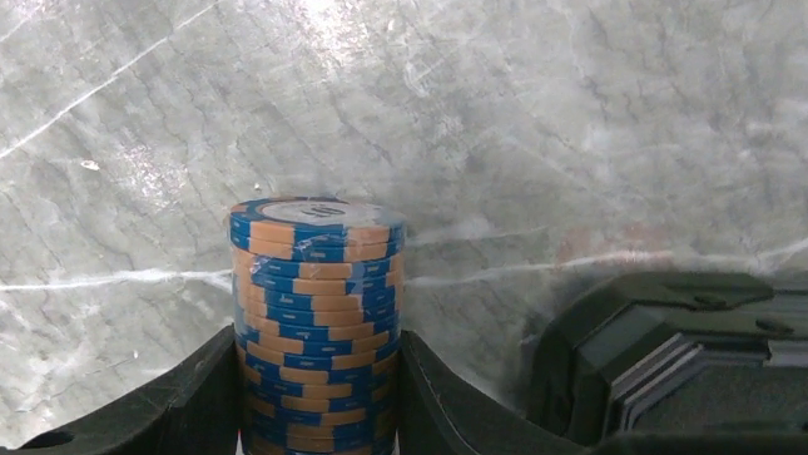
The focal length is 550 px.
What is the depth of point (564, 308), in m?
0.151
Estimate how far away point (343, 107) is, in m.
0.138
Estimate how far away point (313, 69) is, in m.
0.136
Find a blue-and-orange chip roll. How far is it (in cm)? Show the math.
Pixel: (316, 349)
Opposite edges: (237, 354), (397, 354)
Span in the image = 397 - 237 = 160 px
True span: about 3.6 cm
Distance = focal length * true span / span in the image = 550 * 3.6 / 160 = 12.4 cm
